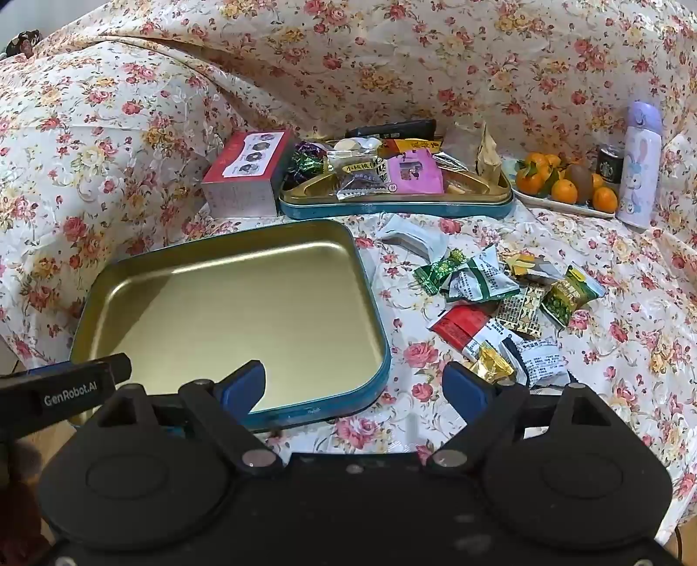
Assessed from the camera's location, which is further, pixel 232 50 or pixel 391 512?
pixel 232 50

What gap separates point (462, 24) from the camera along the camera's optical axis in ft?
1.025

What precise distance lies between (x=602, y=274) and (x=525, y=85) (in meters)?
0.291

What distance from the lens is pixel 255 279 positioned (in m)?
0.332

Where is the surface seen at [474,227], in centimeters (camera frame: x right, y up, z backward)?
(13.5, 6.6, -35.4)

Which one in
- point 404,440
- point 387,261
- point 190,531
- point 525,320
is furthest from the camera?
point 387,261

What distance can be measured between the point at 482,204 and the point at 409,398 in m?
0.252

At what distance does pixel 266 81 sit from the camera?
428mm

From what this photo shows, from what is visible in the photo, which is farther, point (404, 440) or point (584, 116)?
point (584, 116)

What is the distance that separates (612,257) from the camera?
316mm

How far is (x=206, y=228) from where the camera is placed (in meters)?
0.404

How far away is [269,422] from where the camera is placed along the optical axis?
20.5 centimetres

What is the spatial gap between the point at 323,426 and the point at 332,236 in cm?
20.4

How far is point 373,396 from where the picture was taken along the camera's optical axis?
219 millimetres

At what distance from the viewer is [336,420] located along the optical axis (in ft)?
0.739

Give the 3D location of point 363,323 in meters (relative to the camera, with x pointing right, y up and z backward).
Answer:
(0.006, -0.034, -0.286)

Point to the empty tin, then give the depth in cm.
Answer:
(235, 314), 30.1 cm

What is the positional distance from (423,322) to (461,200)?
173mm
